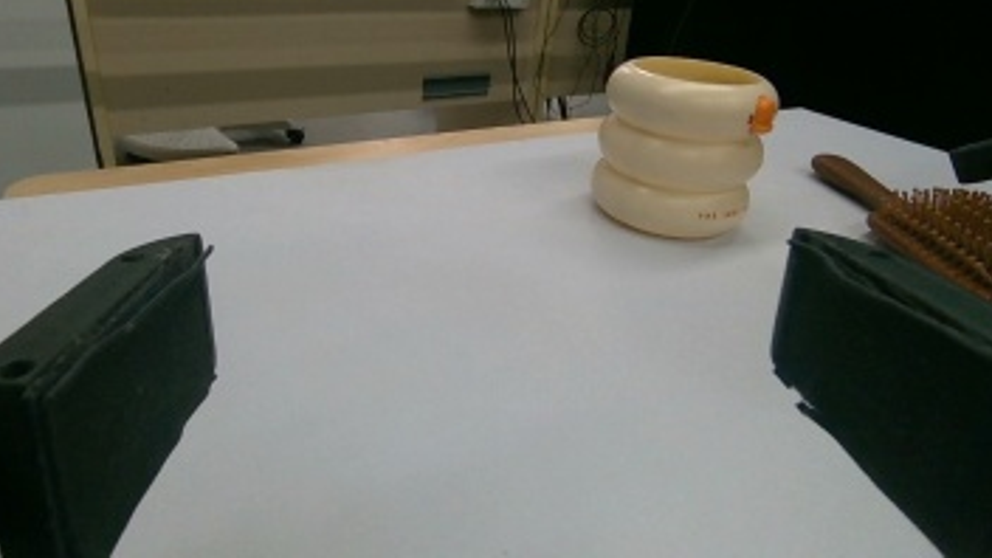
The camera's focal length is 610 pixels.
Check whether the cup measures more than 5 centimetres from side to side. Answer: yes
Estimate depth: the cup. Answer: 36 centimetres
